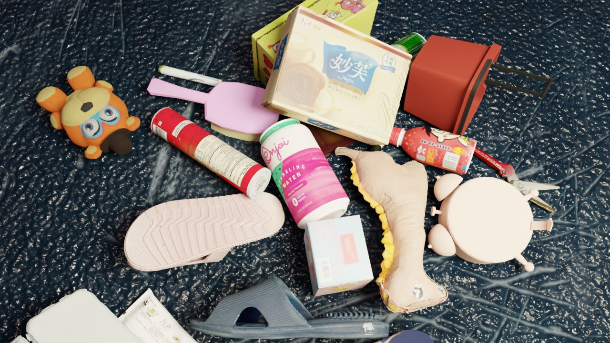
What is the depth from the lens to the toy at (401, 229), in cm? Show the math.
Opposite edges: (377, 151), (427, 306)
Actual size parallel to the image plane ≈ 24.5 cm
Size in the image = √((427 − 377)² + (306 − 151)²) = 163 px
Focal length ≈ 440 px
Depth = focal length × actual size / size in the image = 440 × 24.5 / 163 = 66.1 cm
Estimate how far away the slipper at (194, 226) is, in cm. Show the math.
Opposite edges: (124, 241), (284, 217)
Actual size parallel to the image plane ≈ 24.5 cm
Size in the image = √((284 − 124)² + (241 − 217)²) = 162 px
Depth = focal length × actual size / size in the image = 440 × 24.5 / 162 = 66.5 cm
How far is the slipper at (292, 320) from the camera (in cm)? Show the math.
Opposite edges: (190, 323), (389, 323)
Actual size parallel to the image plane ≈ 26.8 cm
Size in the image = 389 − 190 = 199 px
Depth = focal length × actual size / size in the image = 440 × 26.8 / 199 = 59.3 cm
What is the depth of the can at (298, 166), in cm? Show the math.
Opposite edges: (276, 122), (326, 219)
Actual size parallel to the image plane ≈ 17.2 cm
Size in the image = √((326 − 276)² + (219 − 122)²) = 109 px
Depth = focal length × actual size / size in the image = 440 × 17.2 / 109 = 69.4 cm
